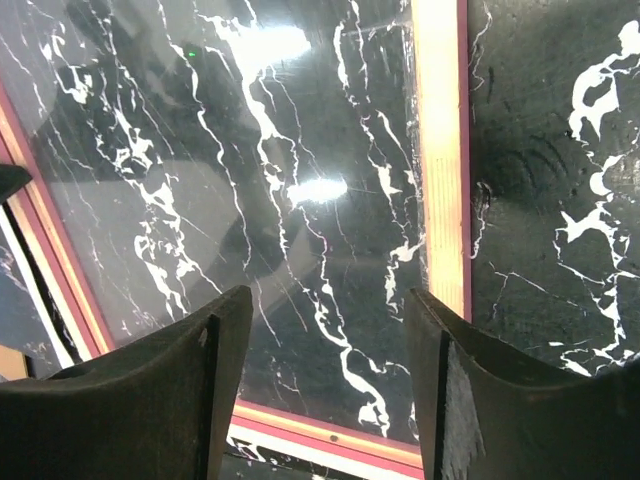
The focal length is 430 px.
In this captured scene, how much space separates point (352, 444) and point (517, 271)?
179mm

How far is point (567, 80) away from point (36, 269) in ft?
1.40

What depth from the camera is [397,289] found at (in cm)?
23.4

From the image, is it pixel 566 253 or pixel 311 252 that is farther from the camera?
pixel 311 252

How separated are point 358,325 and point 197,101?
0.512 ft

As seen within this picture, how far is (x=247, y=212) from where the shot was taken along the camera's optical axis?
0.26m

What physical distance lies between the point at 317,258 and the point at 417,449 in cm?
14.6

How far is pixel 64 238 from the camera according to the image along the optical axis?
1.175 ft

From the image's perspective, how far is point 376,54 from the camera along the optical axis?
18.7cm

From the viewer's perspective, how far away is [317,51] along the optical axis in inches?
7.82

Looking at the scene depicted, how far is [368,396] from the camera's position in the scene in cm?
28.0

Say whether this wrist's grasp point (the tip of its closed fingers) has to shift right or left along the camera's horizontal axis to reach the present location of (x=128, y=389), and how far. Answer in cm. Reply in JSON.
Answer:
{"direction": "left", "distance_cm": 3.1}

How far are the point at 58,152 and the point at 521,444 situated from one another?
34.8cm

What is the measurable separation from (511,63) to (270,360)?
238 millimetres

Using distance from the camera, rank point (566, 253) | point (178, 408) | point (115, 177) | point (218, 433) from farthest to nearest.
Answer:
point (115, 177)
point (566, 253)
point (218, 433)
point (178, 408)

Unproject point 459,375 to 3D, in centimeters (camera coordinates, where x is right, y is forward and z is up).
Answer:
(2.5, 7.7, -2.5)

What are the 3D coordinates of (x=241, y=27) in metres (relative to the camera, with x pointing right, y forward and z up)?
(-0.037, 0.211, 0.102)

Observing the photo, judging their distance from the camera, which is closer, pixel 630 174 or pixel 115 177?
pixel 630 174

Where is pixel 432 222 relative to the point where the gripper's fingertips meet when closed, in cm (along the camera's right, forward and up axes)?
(5.1, 5.3, 2.7)

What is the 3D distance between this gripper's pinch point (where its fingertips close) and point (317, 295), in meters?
0.11

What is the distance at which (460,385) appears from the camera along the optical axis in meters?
0.08

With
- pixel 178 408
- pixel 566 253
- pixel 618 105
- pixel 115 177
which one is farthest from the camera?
pixel 115 177

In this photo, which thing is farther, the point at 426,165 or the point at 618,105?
the point at 426,165

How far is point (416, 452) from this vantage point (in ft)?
0.92

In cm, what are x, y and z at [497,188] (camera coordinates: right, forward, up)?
(7.9, 18.7, 2.3)

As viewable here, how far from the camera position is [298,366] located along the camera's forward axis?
0.30m

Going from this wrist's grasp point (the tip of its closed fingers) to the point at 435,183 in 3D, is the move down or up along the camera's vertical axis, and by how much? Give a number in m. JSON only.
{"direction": "up", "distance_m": 0.045}
